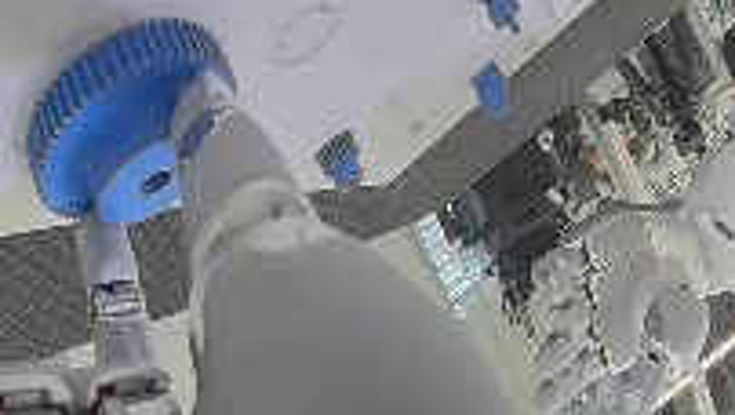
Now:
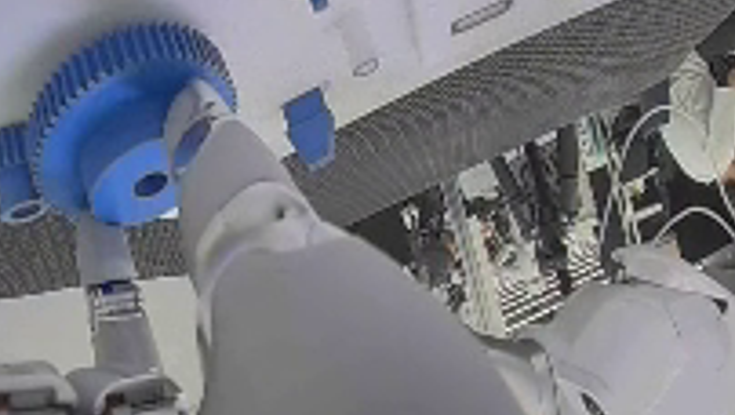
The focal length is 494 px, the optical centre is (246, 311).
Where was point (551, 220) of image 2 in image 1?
[681, 102]
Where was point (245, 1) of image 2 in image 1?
[461, 30]
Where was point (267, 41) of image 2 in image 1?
[468, 45]
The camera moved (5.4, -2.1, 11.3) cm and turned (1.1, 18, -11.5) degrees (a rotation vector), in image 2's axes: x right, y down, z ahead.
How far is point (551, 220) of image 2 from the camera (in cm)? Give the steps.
Match in image 1: (681, 102)
Lens distortion: too large to triangulate
Depth ≈ 66.5 cm
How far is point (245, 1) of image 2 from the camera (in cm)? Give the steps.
Match in image 1: (461, 30)
Lens distortion: too large to triangulate
Depth ≈ 12.8 cm
